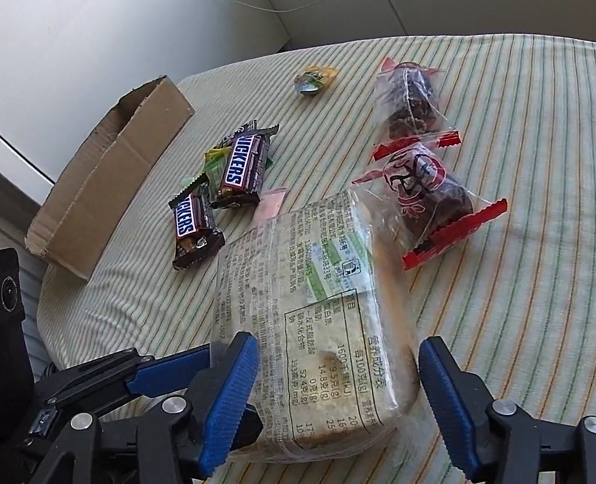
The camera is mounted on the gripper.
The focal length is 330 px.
1. How far would I have to move to get from the open cardboard box at x=111, y=174 to pixel x=388, y=52 in a straight line?
29.8 cm
2. What distance separates the open cardboard box at x=111, y=174 from the camera?
30.5 cm
3. What is the depth value of pixel x=421, y=474?
9.9 cm
4. pixel x=510, y=413 vs pixel x=531, y=283, which is further away
Pixel x=531, y=283
5. how far away is pixel x=357, y=366 from pixel x=531, y=283
8.7 cm
6. Along the viewing direction, how far away is pixel x=388, y=52?
26.1 cm
7. How far back from the lens is pixel x=580, y=242?
11.1 cm
